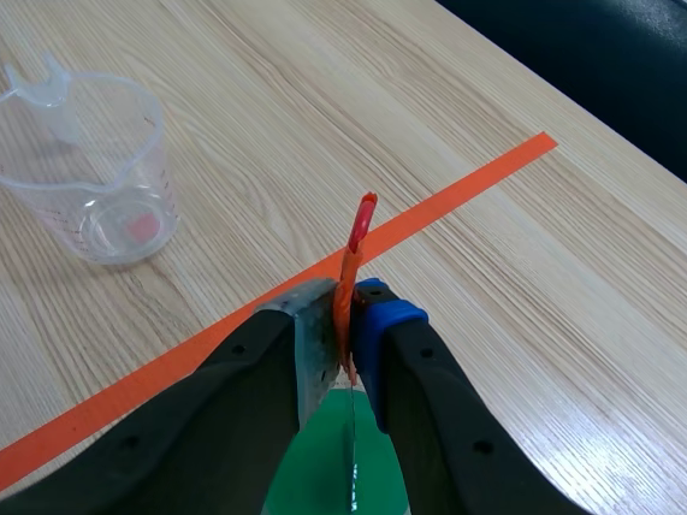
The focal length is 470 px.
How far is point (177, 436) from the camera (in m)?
0.065
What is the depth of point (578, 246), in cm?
36.4
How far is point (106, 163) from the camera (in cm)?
34.7
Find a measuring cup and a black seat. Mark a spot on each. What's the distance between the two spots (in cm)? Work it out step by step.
Measuring cup: pixel (80, 135), depth ≈ 31.4 cm
Black seat: pixel (661, 72), depth ≈ 43.8 cm
Gap in the image plane ≈ 47.5 cm
Depth gap = 43.8 - 31.4 = 12.4 cm
Distance = √(gap in the image plane² + depth gap²) = √(47.5² + 12.4²) = 49.1 cm
